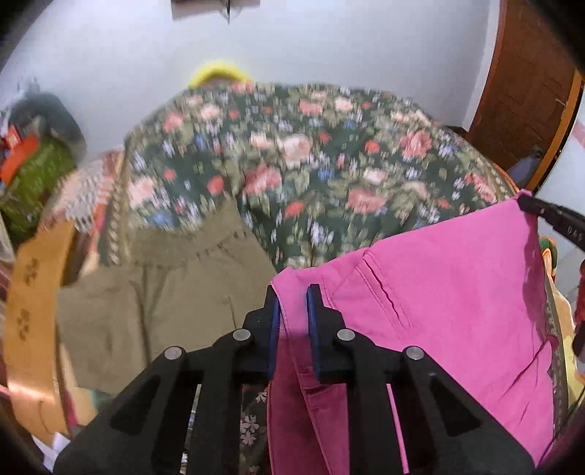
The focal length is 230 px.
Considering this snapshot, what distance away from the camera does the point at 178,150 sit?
0.31 meters

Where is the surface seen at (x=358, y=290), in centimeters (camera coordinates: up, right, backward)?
(-3.5, 4.0, -13.3)

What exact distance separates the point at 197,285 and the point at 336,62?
4.371 ft

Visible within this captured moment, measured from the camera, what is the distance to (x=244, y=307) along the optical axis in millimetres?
200

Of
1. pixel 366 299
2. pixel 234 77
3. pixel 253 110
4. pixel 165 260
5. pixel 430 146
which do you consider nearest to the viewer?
pixel 366 299

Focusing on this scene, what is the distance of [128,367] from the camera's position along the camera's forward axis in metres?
0.17

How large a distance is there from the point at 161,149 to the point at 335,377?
0.40 metres

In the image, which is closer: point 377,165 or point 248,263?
point 248,263

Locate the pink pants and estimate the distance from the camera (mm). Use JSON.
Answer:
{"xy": [445, 292], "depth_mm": 136}

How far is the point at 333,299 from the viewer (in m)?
0.13

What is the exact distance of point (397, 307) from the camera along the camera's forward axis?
0.13 m

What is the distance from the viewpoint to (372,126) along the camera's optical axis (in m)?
0.35

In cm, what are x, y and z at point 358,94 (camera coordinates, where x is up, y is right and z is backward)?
(30.4, 13.9, -40.1)

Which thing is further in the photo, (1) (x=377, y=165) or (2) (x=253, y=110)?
(2) (x=253, y=110)

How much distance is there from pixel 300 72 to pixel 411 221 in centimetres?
119.7

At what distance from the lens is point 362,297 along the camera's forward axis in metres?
0.13

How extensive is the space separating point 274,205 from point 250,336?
0.21 meters

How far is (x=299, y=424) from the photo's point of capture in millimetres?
94
